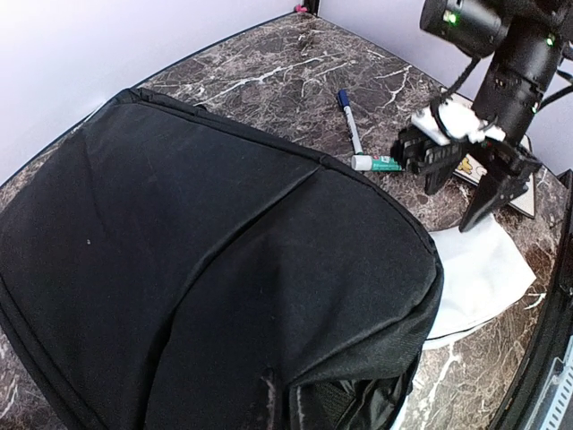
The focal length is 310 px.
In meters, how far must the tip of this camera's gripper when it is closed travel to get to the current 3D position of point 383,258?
0.066

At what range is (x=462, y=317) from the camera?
0.874ft

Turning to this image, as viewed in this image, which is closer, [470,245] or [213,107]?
[470,245]

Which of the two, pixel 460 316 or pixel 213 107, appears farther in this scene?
pixel 213 107

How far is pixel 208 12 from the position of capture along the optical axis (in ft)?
1.587

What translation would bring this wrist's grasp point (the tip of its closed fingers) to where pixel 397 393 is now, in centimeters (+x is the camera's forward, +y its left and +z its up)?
(14.4, -10.7, -10.9)

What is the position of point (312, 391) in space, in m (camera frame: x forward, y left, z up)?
(0.076, -0.009, -0.049)

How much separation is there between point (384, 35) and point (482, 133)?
538mm

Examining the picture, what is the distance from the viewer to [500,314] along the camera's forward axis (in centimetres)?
30.0

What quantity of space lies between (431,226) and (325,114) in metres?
0.222

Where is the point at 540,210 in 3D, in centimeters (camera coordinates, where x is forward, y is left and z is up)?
(38.0, -43.3, 0.9)

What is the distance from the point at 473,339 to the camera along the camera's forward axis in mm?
287

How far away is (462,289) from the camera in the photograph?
277 mm

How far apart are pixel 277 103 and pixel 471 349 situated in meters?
0.424

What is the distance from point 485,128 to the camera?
198 millimetres

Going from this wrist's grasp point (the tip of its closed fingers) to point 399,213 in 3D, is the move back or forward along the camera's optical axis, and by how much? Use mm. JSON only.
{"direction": "forward", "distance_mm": 57}

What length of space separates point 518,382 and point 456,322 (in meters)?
0.147

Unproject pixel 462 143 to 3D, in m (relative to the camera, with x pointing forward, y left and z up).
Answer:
(0.203, -0.141, 0.056)

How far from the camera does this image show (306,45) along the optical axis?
0.535 m

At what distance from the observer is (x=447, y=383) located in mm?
264

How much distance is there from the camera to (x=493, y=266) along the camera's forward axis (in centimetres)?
28.0

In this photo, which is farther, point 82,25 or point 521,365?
point 82,25

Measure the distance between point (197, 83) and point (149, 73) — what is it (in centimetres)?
11.2

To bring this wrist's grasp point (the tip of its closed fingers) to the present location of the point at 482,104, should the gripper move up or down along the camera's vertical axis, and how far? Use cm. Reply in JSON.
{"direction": "up", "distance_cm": 14.9}

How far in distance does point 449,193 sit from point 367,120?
0.163 metres

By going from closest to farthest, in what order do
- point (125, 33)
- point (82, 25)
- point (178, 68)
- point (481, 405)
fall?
point (481, 405) → point (82, 25) → point (125, 33) → point (178, 68)

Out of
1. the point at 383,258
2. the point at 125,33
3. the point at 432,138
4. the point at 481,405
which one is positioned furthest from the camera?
the point at 125,33
